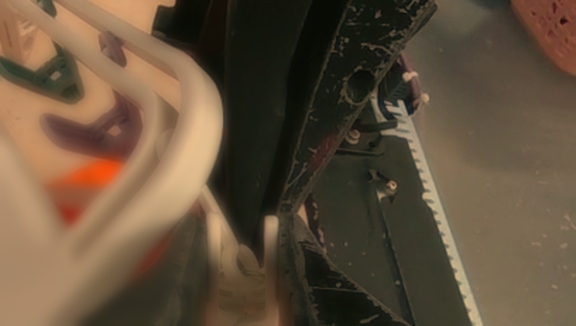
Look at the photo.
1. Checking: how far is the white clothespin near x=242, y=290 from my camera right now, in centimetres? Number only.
15
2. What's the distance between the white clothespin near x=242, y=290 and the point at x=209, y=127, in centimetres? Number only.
4
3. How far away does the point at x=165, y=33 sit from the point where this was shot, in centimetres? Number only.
20
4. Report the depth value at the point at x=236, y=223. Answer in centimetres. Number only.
17
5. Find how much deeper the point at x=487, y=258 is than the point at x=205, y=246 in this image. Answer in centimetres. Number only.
39
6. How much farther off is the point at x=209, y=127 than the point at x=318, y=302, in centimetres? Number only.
5
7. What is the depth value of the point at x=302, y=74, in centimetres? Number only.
16
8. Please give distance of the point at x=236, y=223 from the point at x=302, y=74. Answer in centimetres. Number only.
4
